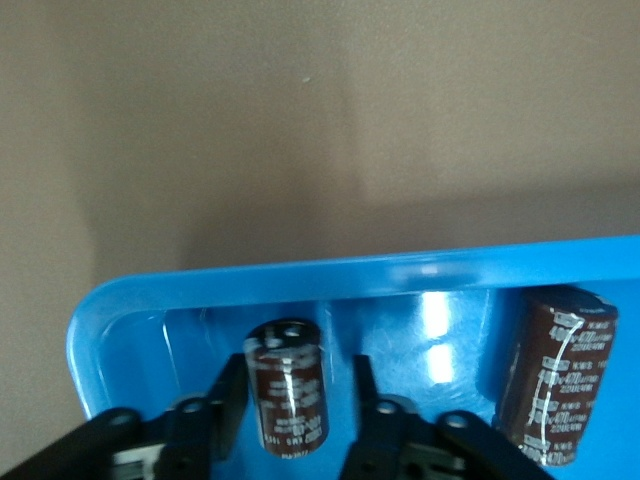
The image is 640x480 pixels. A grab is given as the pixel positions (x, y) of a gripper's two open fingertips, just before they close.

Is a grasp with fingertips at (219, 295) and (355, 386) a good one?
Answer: No

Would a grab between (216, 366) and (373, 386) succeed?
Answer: Yes

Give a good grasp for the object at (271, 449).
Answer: [[236, 376], [354, 374]]

